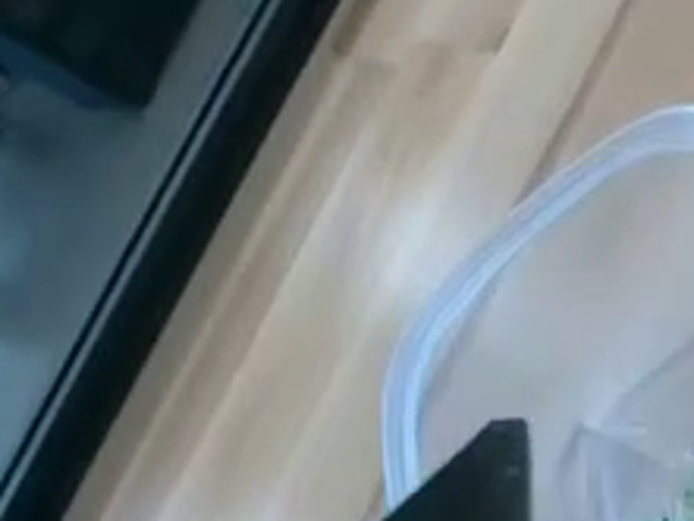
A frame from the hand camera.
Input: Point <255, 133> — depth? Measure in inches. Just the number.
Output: 14.2
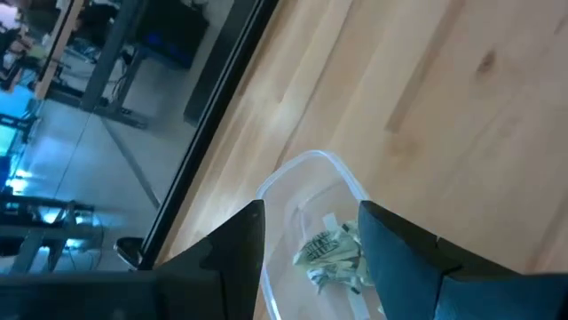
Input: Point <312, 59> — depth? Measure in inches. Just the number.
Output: 11.9
